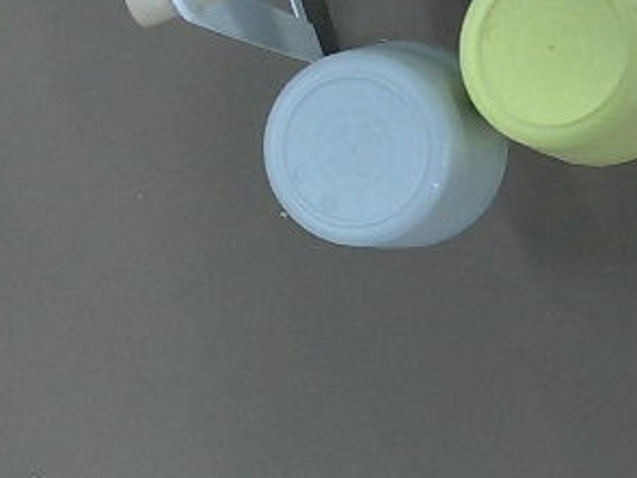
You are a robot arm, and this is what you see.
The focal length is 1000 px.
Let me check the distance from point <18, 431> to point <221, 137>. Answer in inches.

6.9 inches

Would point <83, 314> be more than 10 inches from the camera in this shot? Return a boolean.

true

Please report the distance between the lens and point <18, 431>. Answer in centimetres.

51.0 centimetres

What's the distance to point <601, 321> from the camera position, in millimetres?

437 millimetres

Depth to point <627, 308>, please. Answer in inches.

17.1 inches

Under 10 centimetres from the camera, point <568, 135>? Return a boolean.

false

